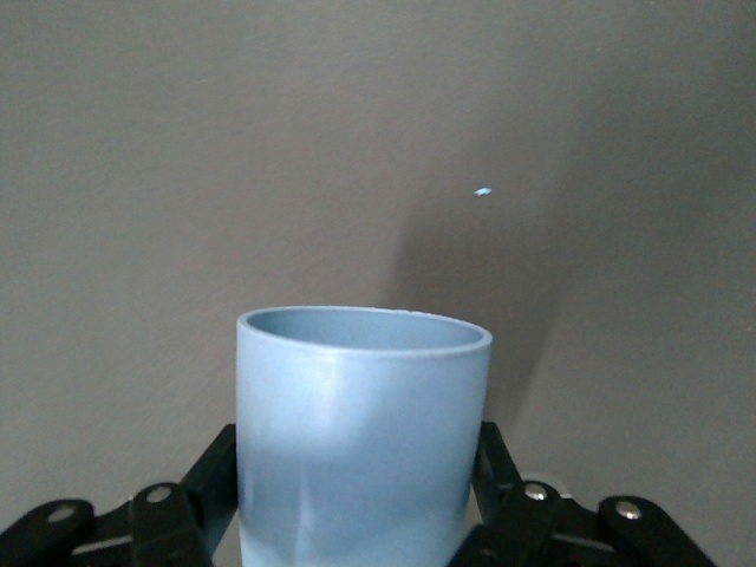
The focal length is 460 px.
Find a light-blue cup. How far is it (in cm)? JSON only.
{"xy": [360, 398], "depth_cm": 10.4}
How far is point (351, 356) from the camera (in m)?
0.103
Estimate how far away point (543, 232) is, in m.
0.248
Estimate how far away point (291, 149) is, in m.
0.248
